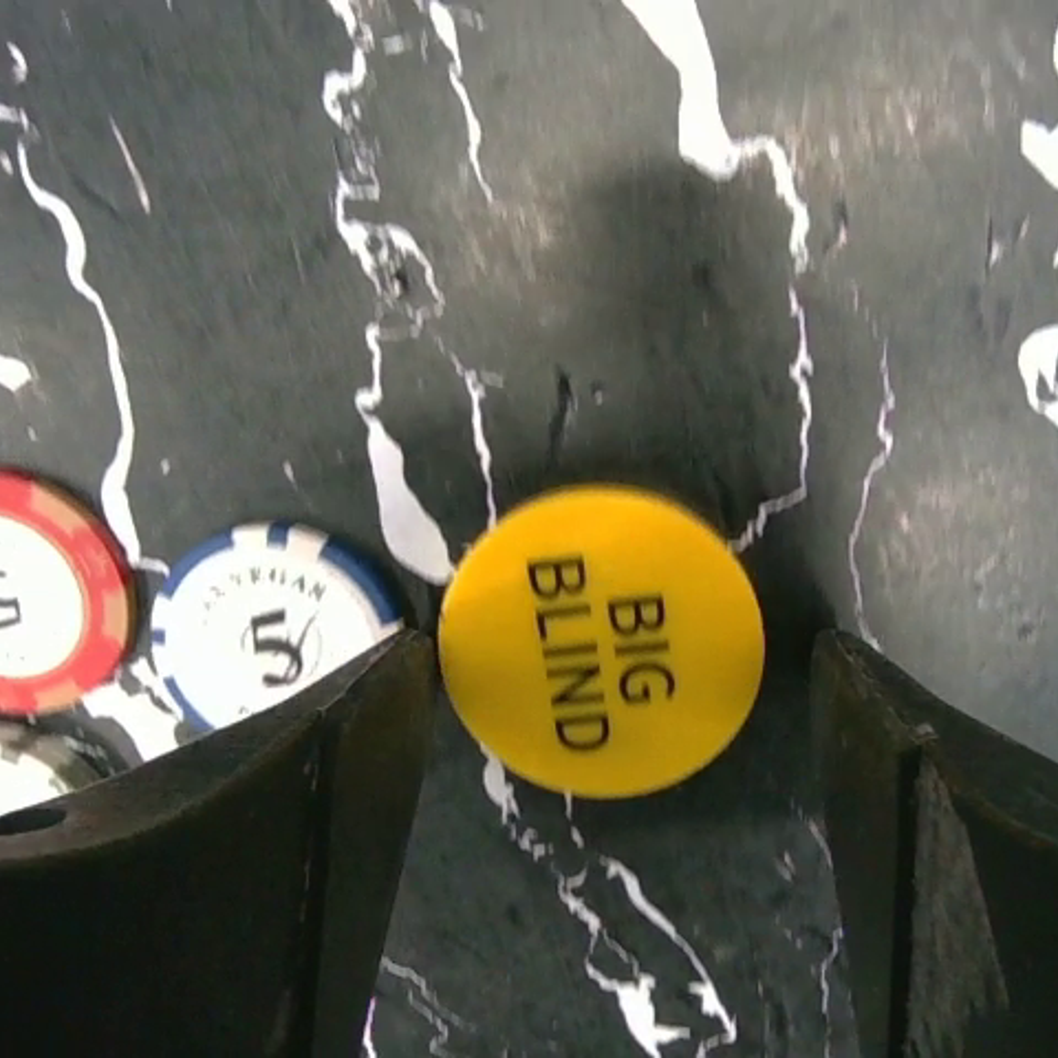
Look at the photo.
How much is the width of the yellow disc, in meters? A rough figure will do. Answer in JSON.
Answer: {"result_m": 0.05}
